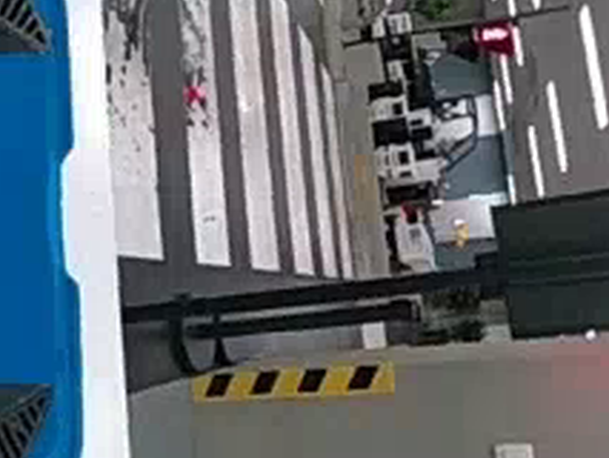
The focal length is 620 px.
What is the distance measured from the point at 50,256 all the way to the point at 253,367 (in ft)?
7.155

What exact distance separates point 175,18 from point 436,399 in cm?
193.8

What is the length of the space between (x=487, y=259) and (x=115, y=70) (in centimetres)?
141.9

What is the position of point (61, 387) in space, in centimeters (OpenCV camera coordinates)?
(-14.7, 9.6, 36.8)

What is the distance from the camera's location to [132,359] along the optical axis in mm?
2049

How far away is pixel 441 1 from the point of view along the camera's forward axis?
6929 mm

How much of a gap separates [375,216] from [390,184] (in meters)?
0.504

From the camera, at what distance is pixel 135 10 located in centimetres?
235.3

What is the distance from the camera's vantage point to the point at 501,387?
218.3 cm

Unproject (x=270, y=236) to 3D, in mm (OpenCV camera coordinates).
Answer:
(-215, 42, 3784)

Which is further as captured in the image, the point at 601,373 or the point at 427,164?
the point at 427,164

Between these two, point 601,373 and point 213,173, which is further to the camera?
point 213,173

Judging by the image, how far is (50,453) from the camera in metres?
0.355

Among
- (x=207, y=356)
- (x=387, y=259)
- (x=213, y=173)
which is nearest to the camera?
(x=207, y=356)

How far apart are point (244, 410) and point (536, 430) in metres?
1.041

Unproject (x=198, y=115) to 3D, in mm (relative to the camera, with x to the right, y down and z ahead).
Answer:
(-499, -530, 2876)

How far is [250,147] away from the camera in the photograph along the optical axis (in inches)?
141.42

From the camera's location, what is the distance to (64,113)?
397 millimetres

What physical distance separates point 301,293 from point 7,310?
1.246 metres

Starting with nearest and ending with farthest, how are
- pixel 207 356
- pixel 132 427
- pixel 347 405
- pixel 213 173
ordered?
1. pixel 132 427
2. pixel 347 405
3. pixel 207 356
4. pixel 213 173

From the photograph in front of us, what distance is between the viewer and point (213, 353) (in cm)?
261.5

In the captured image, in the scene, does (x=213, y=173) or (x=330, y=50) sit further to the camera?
(x=330, y=50)

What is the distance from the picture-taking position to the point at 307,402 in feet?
7.678
